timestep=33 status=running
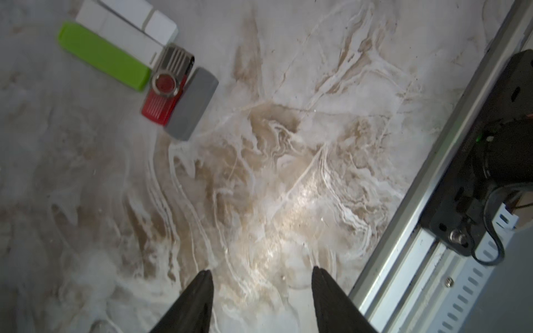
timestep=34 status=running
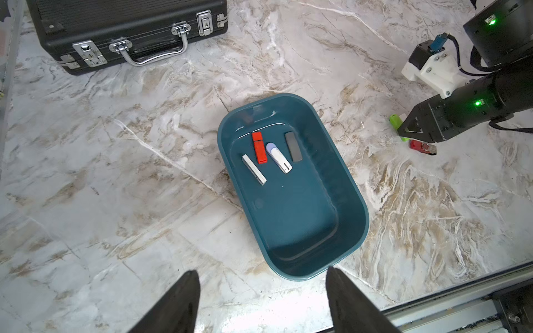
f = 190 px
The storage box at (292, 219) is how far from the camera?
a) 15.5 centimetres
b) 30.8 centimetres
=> b)
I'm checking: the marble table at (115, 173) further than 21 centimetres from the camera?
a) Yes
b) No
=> a)
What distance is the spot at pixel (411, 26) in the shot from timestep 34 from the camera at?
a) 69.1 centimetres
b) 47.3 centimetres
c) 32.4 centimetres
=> b)
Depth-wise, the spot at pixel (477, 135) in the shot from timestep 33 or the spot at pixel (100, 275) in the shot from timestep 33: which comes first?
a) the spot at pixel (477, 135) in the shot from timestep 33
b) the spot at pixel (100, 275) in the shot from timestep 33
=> b)
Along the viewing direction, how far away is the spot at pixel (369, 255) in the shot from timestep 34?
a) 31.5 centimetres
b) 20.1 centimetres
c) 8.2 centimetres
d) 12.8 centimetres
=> a)
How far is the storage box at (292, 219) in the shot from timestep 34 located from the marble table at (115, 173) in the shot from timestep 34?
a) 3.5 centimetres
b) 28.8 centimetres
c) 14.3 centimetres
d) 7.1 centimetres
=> b)
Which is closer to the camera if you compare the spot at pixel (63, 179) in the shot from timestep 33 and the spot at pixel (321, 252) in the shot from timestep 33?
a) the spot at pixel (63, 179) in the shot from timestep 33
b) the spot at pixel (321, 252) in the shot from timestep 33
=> a)
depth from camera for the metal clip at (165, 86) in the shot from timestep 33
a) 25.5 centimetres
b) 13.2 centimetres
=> b)
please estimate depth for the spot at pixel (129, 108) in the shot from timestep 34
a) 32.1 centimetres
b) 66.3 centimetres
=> a)
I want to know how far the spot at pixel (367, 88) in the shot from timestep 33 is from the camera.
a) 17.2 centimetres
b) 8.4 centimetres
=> a)
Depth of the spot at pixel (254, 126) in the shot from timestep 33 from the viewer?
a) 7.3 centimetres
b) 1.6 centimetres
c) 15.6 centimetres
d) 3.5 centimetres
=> c)
